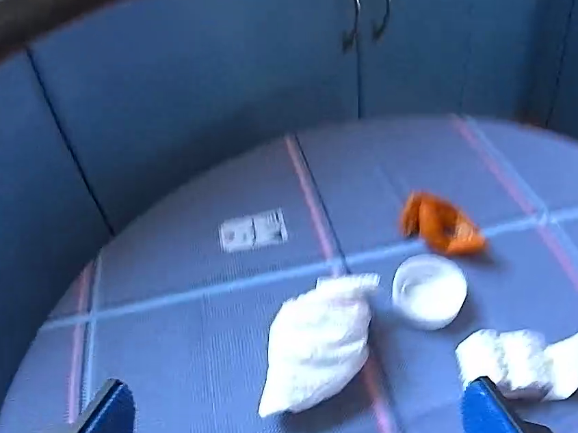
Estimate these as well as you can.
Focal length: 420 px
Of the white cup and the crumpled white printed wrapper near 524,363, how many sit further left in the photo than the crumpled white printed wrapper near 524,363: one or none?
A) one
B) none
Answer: A)
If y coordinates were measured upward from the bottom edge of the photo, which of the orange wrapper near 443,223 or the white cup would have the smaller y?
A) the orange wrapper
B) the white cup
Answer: B)
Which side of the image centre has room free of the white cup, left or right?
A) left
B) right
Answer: A)
